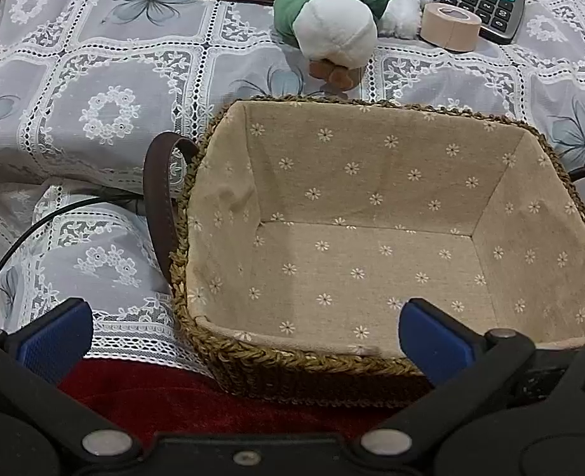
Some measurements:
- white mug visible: NO
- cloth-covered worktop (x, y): (93,33)
